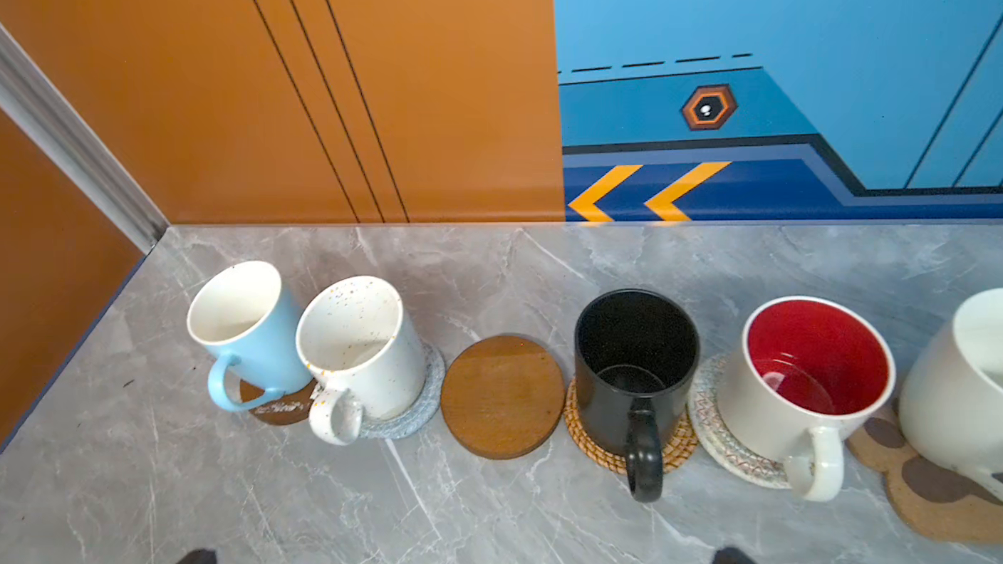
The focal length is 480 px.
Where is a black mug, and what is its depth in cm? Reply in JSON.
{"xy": [635, 360], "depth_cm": 40.0}
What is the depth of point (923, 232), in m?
0.446
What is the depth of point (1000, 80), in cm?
38.1
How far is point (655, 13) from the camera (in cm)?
39.3
